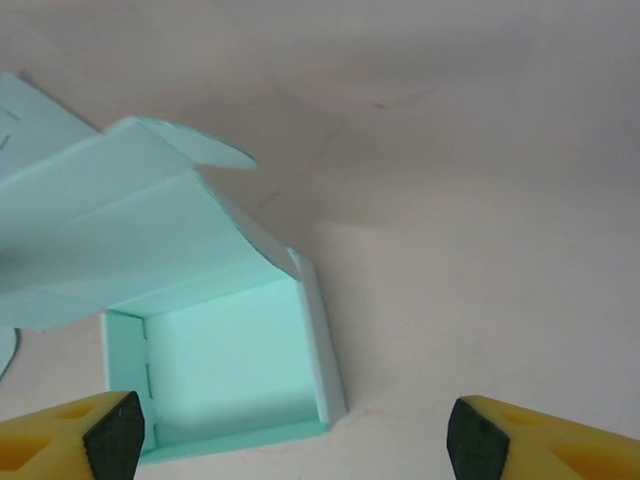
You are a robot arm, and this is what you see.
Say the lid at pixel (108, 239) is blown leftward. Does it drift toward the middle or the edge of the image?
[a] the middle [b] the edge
[b] the edge
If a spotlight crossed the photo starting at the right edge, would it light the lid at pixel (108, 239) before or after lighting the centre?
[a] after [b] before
[a] after
